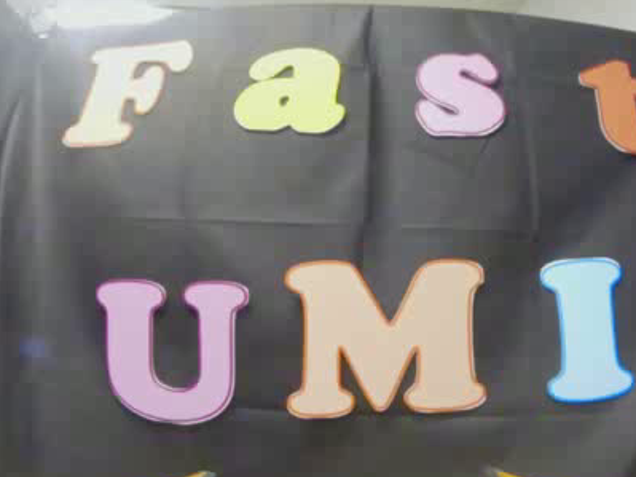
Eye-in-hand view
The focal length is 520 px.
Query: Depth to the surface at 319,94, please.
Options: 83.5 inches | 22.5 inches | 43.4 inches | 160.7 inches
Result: 43.4 inches
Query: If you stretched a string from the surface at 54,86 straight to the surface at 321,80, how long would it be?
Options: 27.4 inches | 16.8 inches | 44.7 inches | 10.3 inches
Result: 27.4 inches
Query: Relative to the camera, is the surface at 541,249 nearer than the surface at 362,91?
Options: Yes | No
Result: Yes
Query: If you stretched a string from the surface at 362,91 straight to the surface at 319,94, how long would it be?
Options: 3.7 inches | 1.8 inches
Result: 3.7 inches
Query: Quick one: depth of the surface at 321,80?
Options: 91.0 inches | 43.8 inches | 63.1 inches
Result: 43.8 inches
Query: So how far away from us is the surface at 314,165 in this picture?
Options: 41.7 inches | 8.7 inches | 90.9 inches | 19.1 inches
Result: 41.7 inches
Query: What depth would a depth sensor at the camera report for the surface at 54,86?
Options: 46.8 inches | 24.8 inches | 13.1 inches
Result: 46.8 inches
